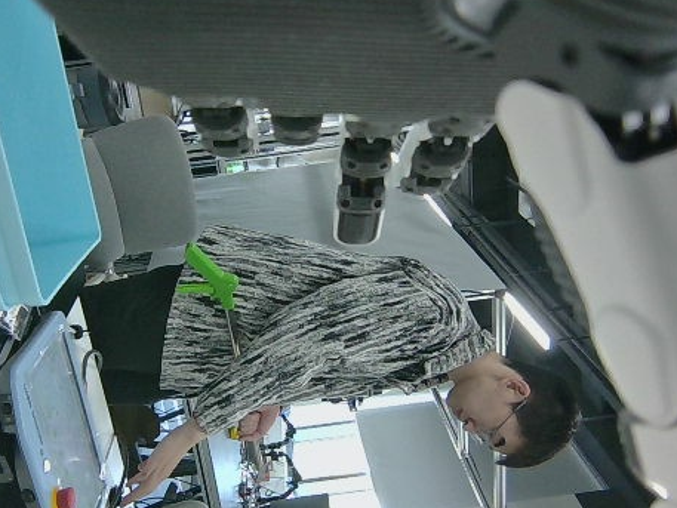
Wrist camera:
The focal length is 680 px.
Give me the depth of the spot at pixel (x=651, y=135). 0.072 meters from the camera.
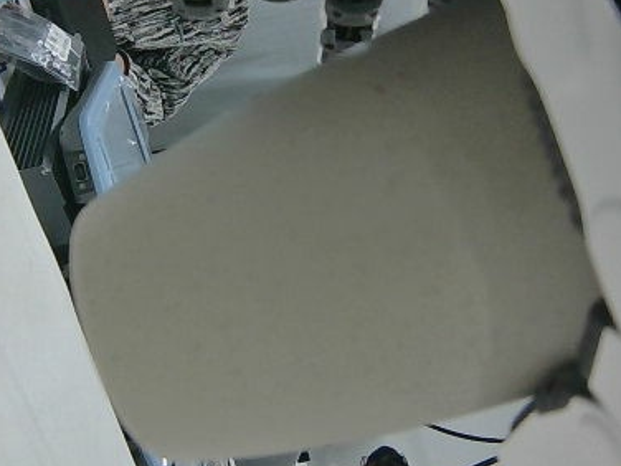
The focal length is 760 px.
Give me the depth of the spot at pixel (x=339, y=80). 0.114 meters from the camera.
